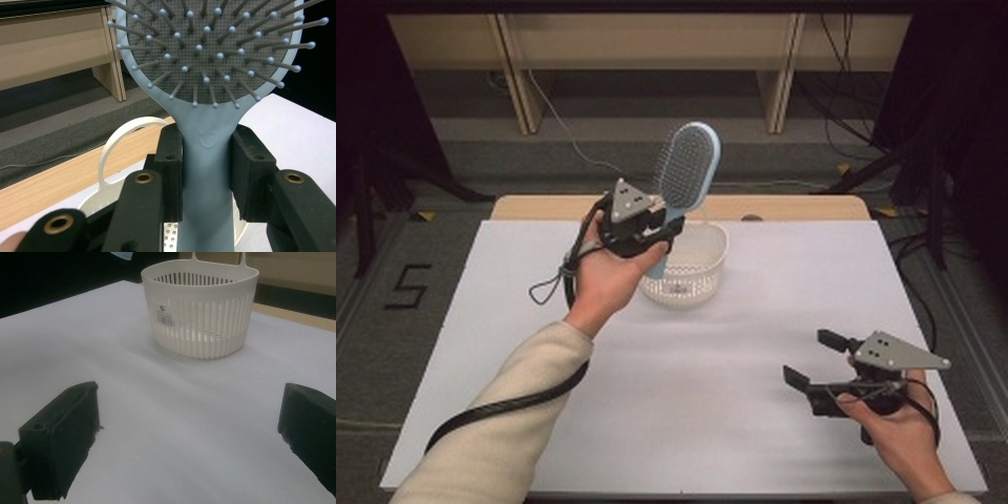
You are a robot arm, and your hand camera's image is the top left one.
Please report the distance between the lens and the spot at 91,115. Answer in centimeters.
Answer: 170.0 cm
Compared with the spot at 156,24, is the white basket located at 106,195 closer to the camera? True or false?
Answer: False
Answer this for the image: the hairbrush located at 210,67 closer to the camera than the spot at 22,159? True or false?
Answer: True
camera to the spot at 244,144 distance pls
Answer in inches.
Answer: 3.2 in
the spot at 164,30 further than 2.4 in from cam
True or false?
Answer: True
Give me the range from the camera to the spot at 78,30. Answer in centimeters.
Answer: 143.1 cm
